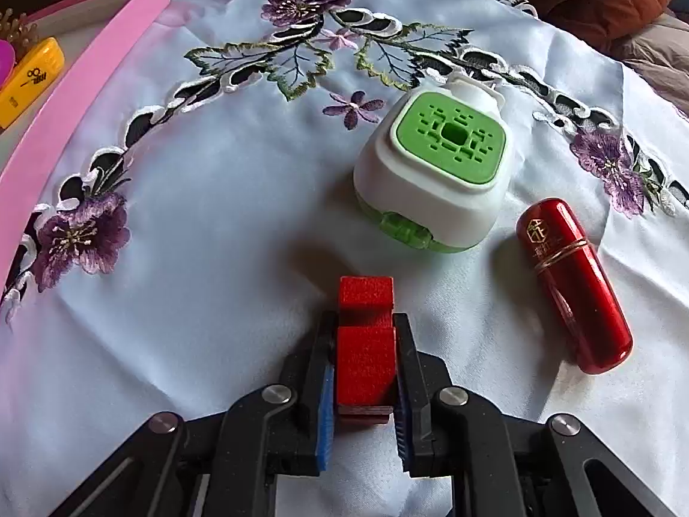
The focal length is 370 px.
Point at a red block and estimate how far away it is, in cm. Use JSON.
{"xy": [364, 336], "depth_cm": 10.2}
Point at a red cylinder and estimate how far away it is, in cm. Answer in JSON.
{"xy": [575, 282], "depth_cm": 12.3}
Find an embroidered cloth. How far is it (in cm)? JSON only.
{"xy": [214, 198], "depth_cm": 14.3}
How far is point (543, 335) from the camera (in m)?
0.13
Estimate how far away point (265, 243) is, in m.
0.14
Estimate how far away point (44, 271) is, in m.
0.12
